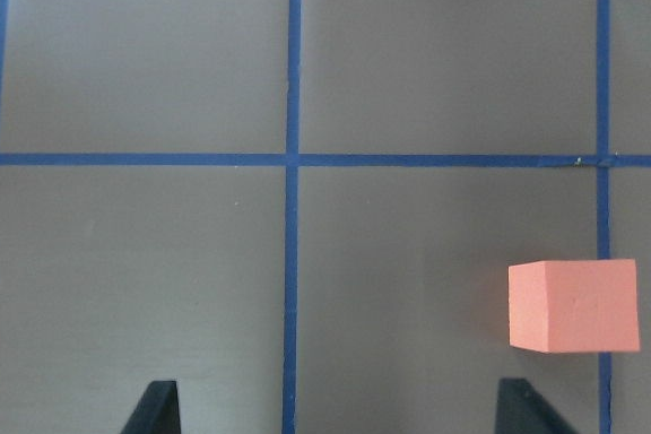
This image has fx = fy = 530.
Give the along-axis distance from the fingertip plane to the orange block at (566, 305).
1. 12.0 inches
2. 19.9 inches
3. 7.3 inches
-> 3
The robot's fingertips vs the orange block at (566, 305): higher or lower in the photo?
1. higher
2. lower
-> 2
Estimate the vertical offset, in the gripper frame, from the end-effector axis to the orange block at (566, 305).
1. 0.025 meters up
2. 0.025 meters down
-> 2
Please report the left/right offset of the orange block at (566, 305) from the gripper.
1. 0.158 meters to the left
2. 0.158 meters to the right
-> 2
